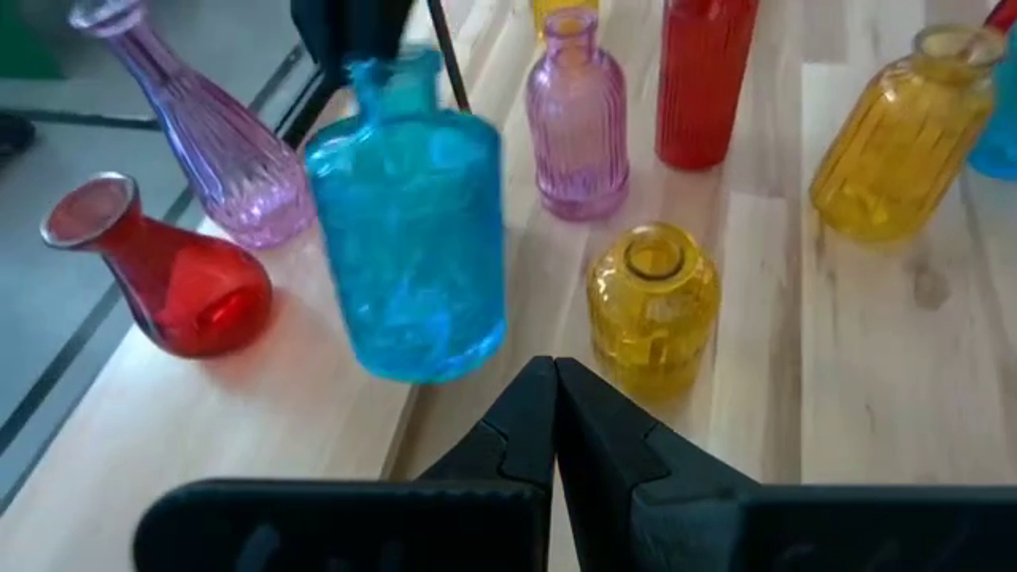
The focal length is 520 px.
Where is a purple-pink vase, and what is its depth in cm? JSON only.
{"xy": [577, 80], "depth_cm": 28.6}
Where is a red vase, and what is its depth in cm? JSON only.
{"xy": [196, 286], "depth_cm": 26.1}
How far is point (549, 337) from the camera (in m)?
0.31
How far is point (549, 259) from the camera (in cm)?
34.5
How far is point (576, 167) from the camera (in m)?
0.32
